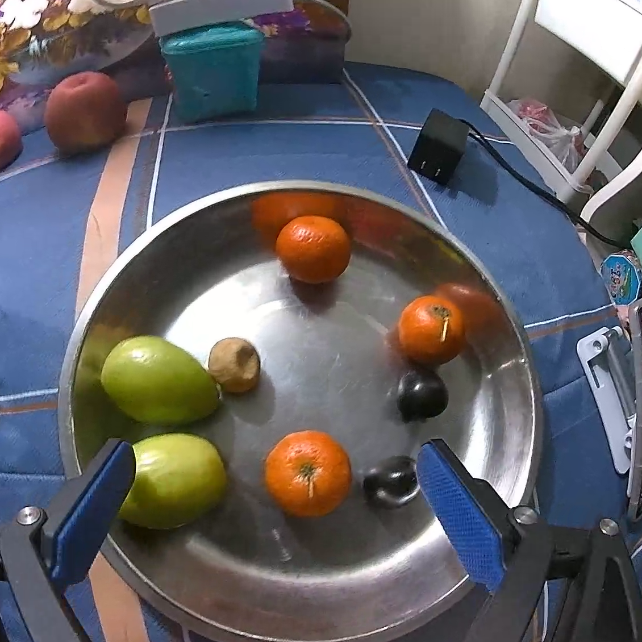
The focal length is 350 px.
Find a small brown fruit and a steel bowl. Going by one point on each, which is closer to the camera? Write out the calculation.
Small brown fruit: pixel (232, 359), depth ≈ 15.4 cm
Steel bowl: pixel (251, 578), depth ≈ 13.2 cm
Comparison: 13.2 < 15.4
Closer: steel bowl
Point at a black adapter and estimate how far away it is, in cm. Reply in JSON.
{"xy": [440, 144], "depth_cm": 21.1}
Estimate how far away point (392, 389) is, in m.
0.174
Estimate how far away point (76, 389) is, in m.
0.138
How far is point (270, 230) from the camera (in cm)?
19.5
